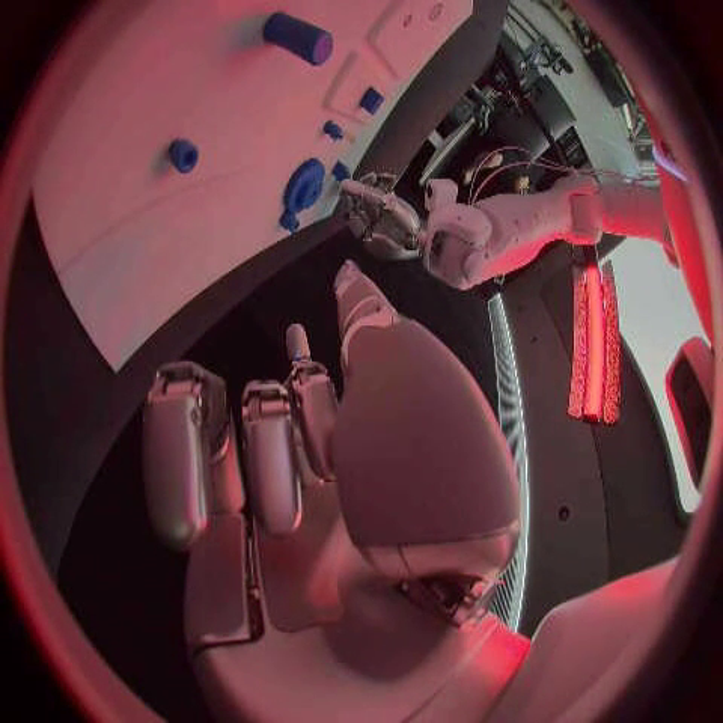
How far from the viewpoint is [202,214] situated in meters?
0.11

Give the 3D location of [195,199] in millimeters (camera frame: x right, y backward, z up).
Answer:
(-112, -97, 91)

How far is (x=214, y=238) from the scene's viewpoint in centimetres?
14.6

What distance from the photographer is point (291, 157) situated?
0.16 metres

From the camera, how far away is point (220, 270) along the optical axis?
18.6 centimetres

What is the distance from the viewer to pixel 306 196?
0.21 meters

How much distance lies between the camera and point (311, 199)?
0.22 meters

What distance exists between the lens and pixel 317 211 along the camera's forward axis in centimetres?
31.3

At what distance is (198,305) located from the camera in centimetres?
20.5

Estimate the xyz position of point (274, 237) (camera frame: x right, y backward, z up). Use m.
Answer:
(-0.112, -0.246, 0.138)

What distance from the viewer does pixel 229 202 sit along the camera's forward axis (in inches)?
5.21

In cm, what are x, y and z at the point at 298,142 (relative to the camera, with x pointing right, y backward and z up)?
(-5.5, -14.7, 17.0)
